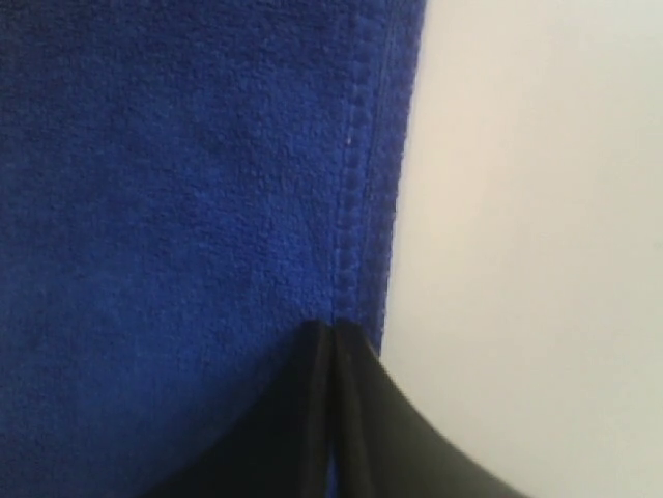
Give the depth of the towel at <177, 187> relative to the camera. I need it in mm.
The towel at <177, 187> sits about 112 millimeters away.

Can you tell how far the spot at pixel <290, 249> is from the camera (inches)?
4.4 inches from the camera.

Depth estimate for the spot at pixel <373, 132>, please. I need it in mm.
It's 111 millimeters away.

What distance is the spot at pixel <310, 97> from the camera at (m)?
Approximately 0.110 meters.

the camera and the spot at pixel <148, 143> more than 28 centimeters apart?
no

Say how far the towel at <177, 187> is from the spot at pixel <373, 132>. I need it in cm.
About 4.4 centimeters, straight-line.

